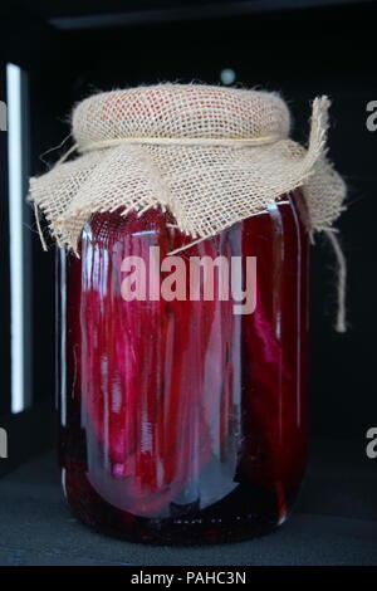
Query: Is the beetroot in brine nearer the camera than point [30, 137] is?
Result: Yes.
Query: Is point [352, 248] nearer the camera than the burlap cloth cover is?
Result: No.
Query: Is point [366, 20] nearer the camera than point [250, 171] is?
Result: No.
